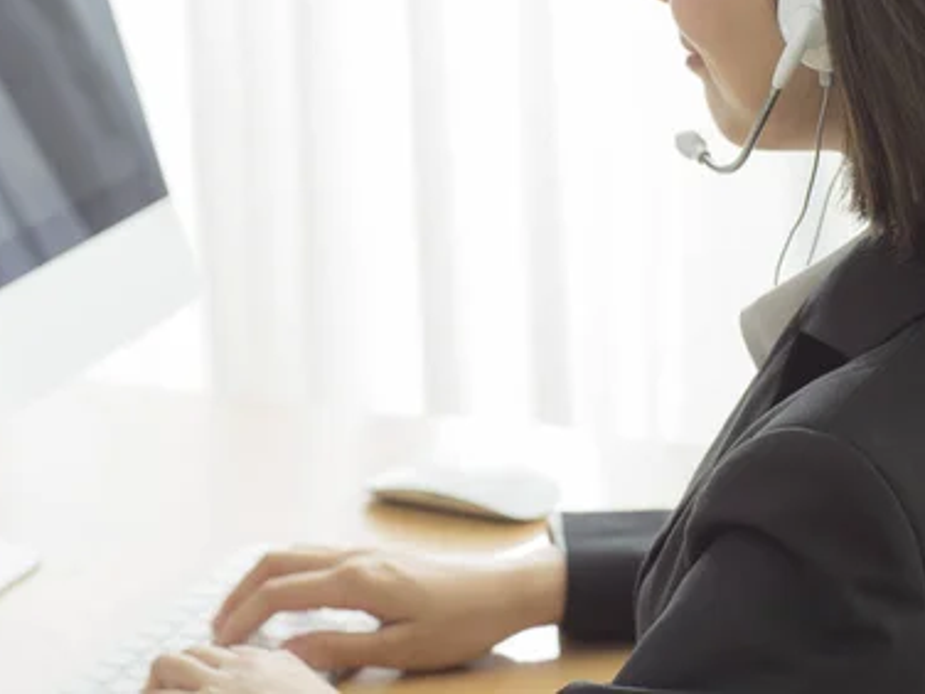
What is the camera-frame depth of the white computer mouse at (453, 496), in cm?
192.1
